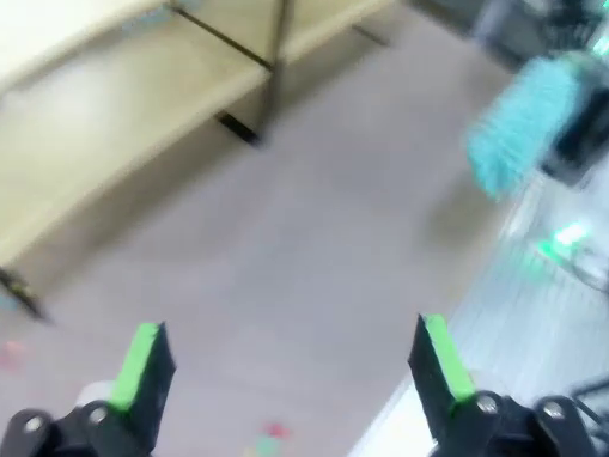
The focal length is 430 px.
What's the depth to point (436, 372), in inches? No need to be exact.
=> 5
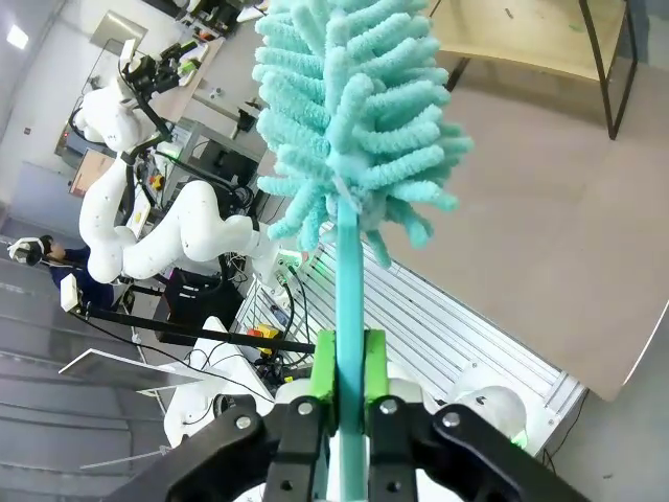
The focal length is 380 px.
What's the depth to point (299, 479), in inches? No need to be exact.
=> 3
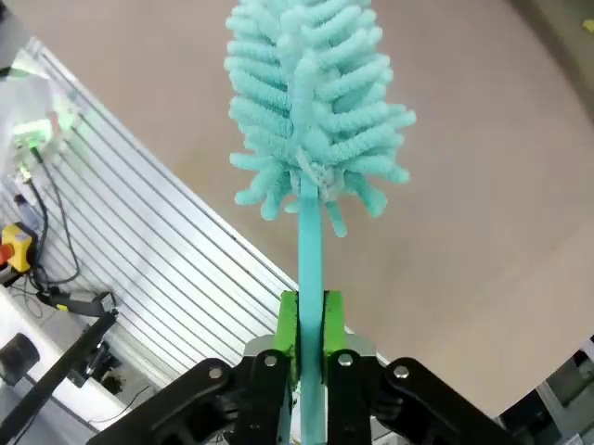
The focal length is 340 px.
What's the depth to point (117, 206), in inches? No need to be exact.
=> 21
